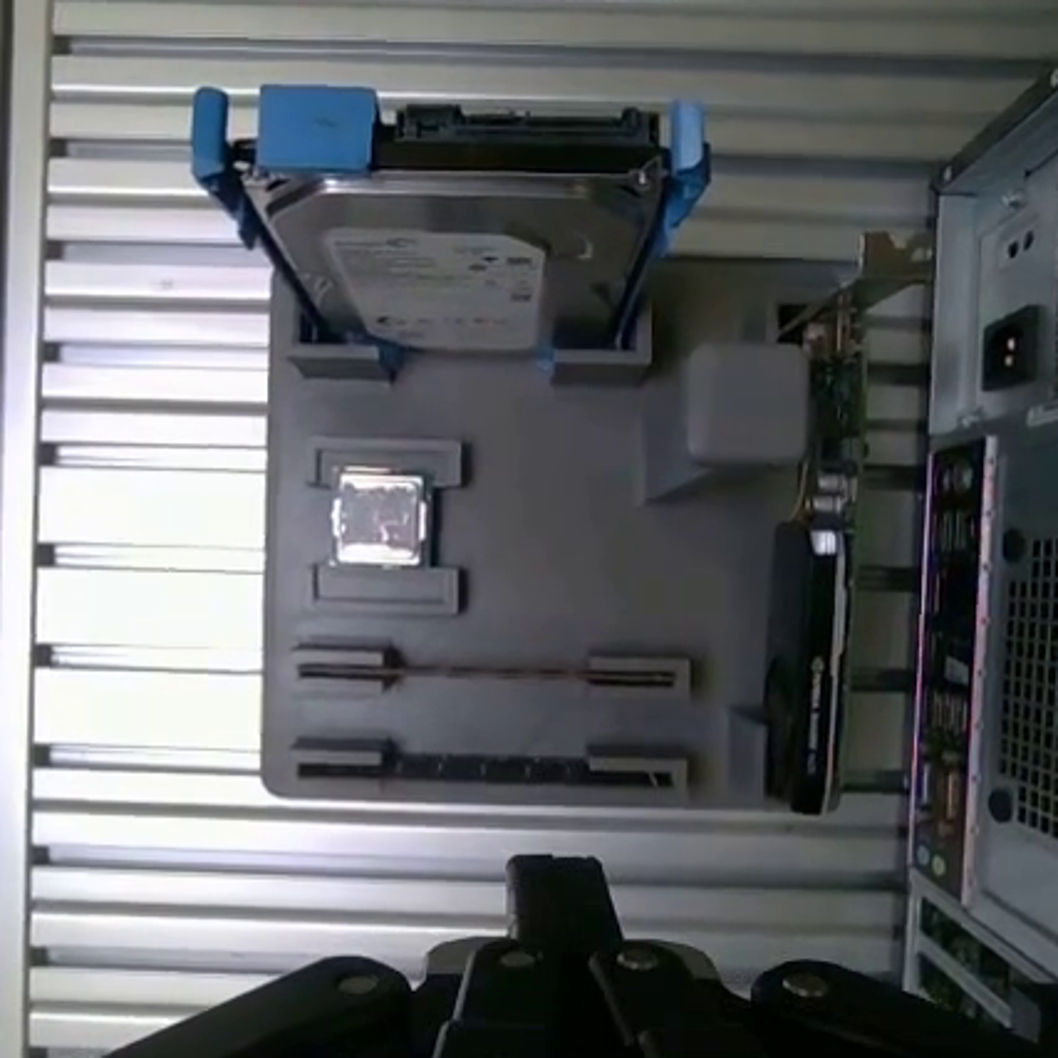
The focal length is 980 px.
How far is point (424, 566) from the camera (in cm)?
36.3
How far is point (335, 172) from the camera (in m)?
0.221
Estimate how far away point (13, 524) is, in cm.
38.0
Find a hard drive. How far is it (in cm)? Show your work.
Position in the image: (432, 229)
Edge pixels: (233, 217), (666, 238)
Apparent size = sqrt((666 - 233)^2 + (238 - 217)^2) = 434 px
Physical size: about 11.0 cm
Depth = focal length * physical size / apparent size = 980 * 11.0 / 434 = 24.8 cm
